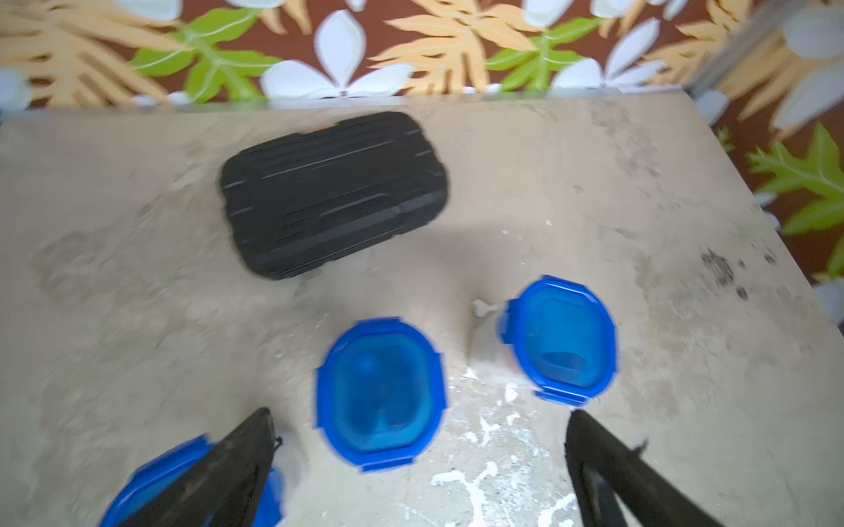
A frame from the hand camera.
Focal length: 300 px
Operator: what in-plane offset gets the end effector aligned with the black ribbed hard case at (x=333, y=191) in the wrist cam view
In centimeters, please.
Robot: 9.4cm left / 0.5cm up
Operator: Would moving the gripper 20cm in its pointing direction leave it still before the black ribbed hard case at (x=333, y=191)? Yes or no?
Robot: yes
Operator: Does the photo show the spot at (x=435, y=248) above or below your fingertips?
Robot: above
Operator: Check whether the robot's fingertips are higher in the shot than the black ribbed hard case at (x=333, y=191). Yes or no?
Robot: no
